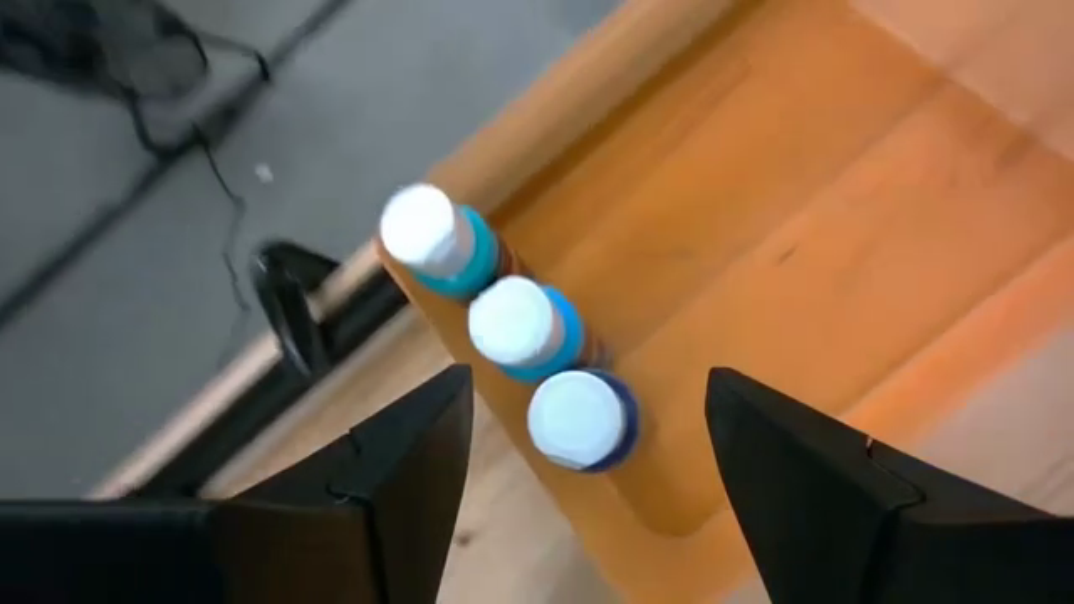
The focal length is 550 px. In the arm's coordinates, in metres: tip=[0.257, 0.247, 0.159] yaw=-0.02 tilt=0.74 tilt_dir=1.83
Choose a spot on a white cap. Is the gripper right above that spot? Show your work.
White cap: pixel (576, 405)
Spot straight below the gripper: (616, 429)
Gap right in the picture ≈ -0.010 m
Gap up in the picture ≈ 0.007 m
Picture right, in the arm's axes = (cos(yaw), sin(yaw)) = (cos(-0.02), sin(-0.02)) = (1.000, -0.020)
Picture up, in the arm's axes = (-sin(yaw), cos(yaw)) = (0.020, 1.000)
Move = gap right · picture right + gap up · picture up = -0.010 · (1.000, -0.020) + 0.007 · (0.020, 1.000) = (-0.010, 0.007) m
Goal = tip + move = (0.257, 0.247) + (-0.010, 0.007) = (0.247, 0.254) m
Length of the move = √((-0.010)² + 0.007²) = 0.012 m
Lined up (within 0.02 m)? 0.012 < 0.02, so yes
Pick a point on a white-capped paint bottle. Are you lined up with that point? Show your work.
White-capped paint bottle: pixel (438, 237)
Spot straight below the gripper: (616, 429)
Gap right in the picture ≈ -0.053 m
Gap up in the picture ≈ 0.062 m
Picture right, in the arm's axes = (cos(yaw), sin(yaw)) = (cos(-0.02), sin(-0.02)) = (1.000, -0.020)
Picture up, in the arm's axes = (-sin(yaw), cos(yaw)) = (0.020, 1.000)
Move = gap right · picture right + gap up · picture up = -0.053 · (1.000, -0.020) + 0.062 · (0.020, 1.000) = (-0.052, 0.063) m
Goal = tip + move = (0.257, 0.247) + (-0.052, 0.063) = (0.205, 0.310) m
Length of the move = √((-0.052)² + 0.063²) = 0.082 m
Lined up (within 0.02 m)? 0.082 ≥ 0.02, so no
